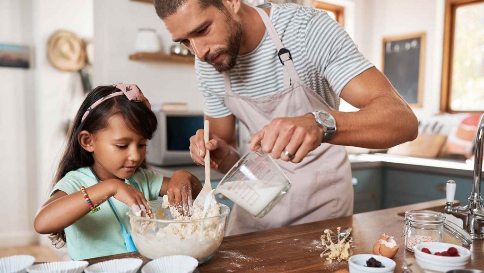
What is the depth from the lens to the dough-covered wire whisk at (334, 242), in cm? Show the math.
Opposite edges: (338, 226), (338, 262)
True size across the view ≈ 8.4 cm
Size in pixels = 262 - 226 = 36 px
Focal length ≈ 420 px
Distance = focal length * true size / size in pixels = 420 * 8.4 / 36 = 98.0 cm
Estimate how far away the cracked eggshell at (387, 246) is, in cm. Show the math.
Opposite edges: (374, 243), (398, 251)
True size across the view ≈ 5.8 cm
Size in pixels = sqrt((398 - 374)^2 + (251 - 243)^2) = 25 px
Distance = focal length * true size / size in pixels = 420 * 5.8 / 25 = 97.4 cm
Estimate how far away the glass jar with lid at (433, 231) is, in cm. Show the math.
Opposite edges: (402, 236), (468, 233)
True size across the view ≈ 16.8 cm
Size in pixels = sqrt((468 - 402)^2 + (236 - 233)^2) = 66 px
Distance = focal length * true size / size in pixels = 420 * 16.8 / 66 = 106.9 cm
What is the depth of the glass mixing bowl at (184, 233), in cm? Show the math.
Opposite edges: (130, 227), (224, 231)
True size across the view ≈ 20.4 cm
Size in pixels = sqrt((224 - 130)^2 + (231 - 227)^2) = 94 px
Distance = focal length * true size / size in pixels = 420 * 20.4 / 94 = 91.1 cm
